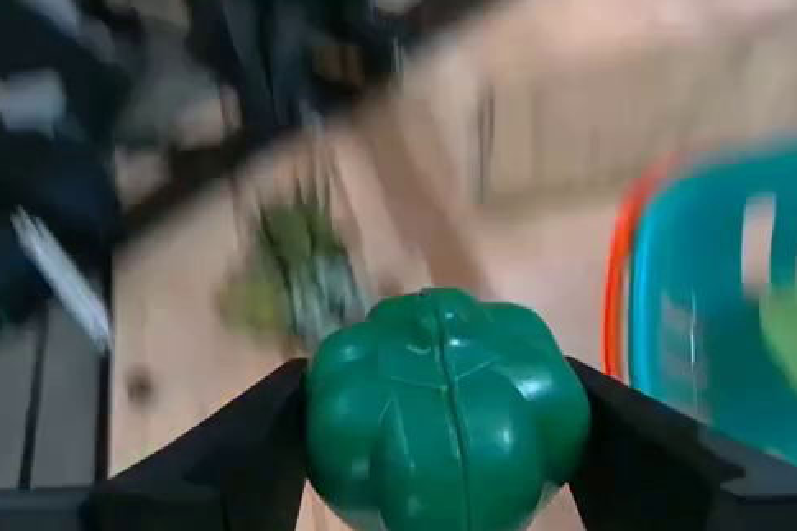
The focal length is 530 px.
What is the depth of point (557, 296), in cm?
35.9
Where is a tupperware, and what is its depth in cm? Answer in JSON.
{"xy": [773, 275], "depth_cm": 29.3}
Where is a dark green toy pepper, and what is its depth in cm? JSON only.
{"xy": [446, 424], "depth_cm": 7.8}
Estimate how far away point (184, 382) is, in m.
0.501
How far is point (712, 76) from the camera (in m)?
0.361
